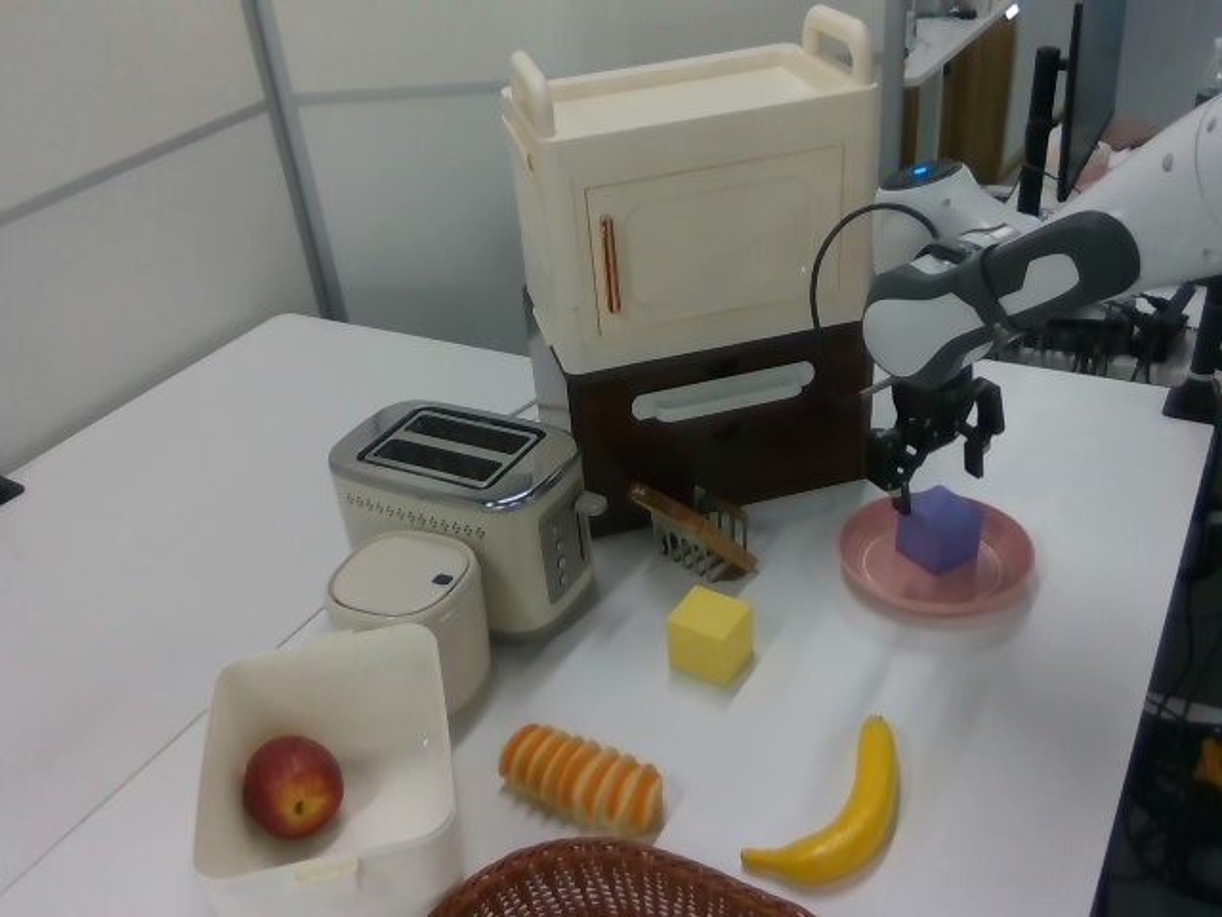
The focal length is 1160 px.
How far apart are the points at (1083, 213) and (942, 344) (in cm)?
15.7
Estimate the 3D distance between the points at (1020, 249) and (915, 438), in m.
0.344
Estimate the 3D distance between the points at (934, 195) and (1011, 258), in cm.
17.4
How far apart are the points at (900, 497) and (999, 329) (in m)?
0.340
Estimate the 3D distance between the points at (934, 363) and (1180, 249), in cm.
21.1
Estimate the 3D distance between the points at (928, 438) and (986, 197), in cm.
25.1
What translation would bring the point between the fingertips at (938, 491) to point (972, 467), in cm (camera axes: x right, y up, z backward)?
3.6, 2.5, -0.3
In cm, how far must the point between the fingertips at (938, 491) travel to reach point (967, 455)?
4.8
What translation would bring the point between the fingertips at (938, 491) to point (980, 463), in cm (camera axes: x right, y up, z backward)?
4.0, 2.9, 0.8
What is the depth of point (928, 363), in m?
0.910
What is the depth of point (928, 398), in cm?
108.3
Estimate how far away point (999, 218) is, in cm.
94.7
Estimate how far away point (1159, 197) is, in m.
0.731
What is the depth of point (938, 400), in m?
1.082
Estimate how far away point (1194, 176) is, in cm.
71.0
